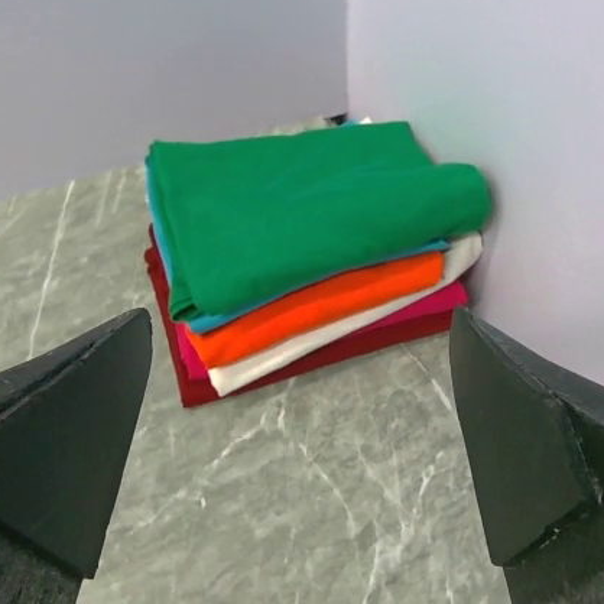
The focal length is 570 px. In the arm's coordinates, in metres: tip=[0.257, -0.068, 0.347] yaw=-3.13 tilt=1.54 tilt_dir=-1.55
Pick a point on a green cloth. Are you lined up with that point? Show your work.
Green cloth: at (266, 214)
Where the gripper would land if it went straight down: (334, 563)
Gap right in the picture ≈ -0.051 m
Gap up in the picture ≈ 0.236 m
Picture right, in the arm's axes = (cos(yaw), sin(yaw)) = (cos(-3.13), sin(-3.13)) = (-1.000, -0.012)
Picture up, in the arm's axes = (-sin(yaw), cos(yaw)) = (0.012, -1.000)
Move = gap right · picture right + gap up · picture up = -0.051 · (-1.000, -0.012) + 0.236 · (0.012, -1.000) = (0.054, -0.235) m
Goal = tip + move = (0.257, -0.068) + (0.054, -0.235) = (0.311, -0.303) m
Length of the move = √(0.054² + (-0.235)²) = 0.241 m
Lined up (within 0.02 m)? 0.241 ≥ 0.02, so no
